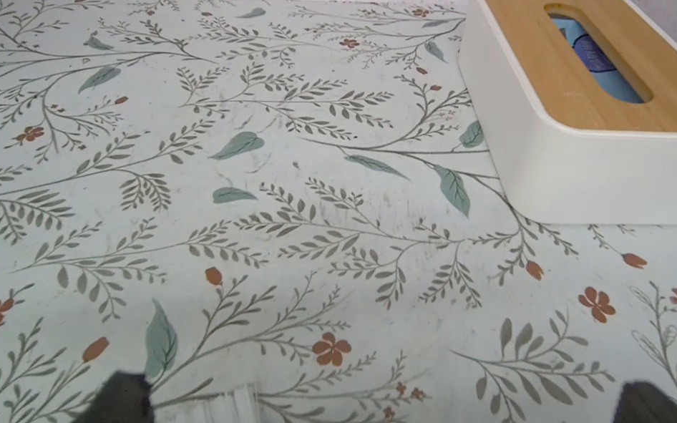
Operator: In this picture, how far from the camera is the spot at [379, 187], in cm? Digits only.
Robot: 27.3
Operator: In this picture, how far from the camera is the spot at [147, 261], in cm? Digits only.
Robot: 23.8
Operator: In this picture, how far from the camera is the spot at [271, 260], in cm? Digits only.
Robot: 24.0
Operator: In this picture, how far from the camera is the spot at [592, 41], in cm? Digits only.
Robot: 29.2
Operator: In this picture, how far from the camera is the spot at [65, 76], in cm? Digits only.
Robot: 33.3
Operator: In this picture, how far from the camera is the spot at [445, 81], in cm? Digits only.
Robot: 35.1
